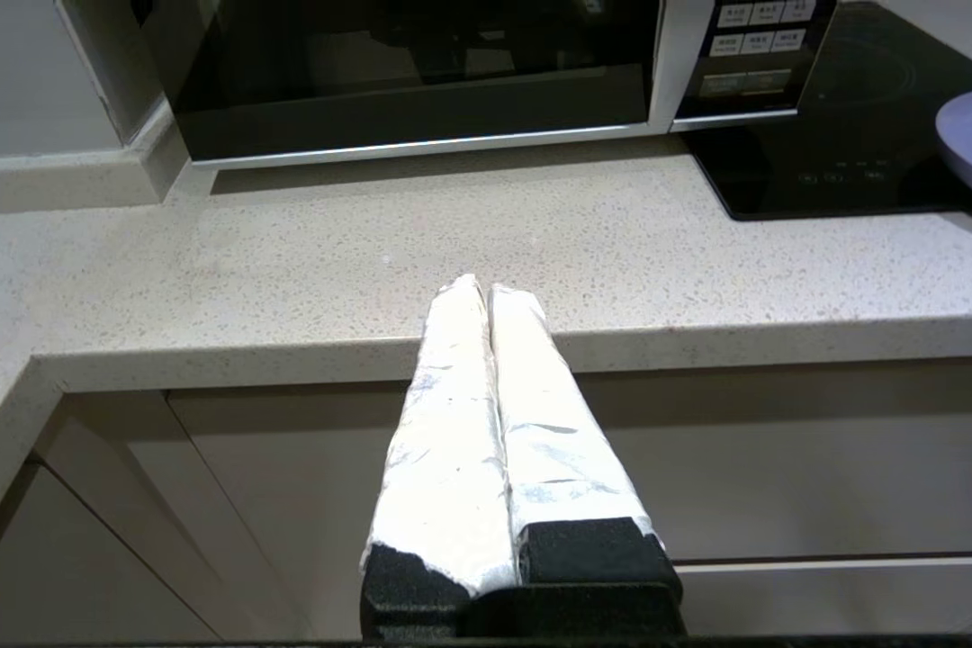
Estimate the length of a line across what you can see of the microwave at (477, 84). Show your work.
Physical span ≈ 48.1 cm
Opposite edges: (161, 84), (805, 84)
Span in pixels = 805 - 161 = 644 px
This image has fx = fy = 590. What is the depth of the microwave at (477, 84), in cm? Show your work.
Distance = focal length * physical span / span in pixels = 590 * 48.1 / 644 = 44.1 cm
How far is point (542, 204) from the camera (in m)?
0.43
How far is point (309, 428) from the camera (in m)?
0.45
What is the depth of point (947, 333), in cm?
34.3
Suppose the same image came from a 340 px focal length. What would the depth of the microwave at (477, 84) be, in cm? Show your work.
Distance = focal length * physical span / span in pixels = 340 * 48.1 / 644 = 25.4 cm
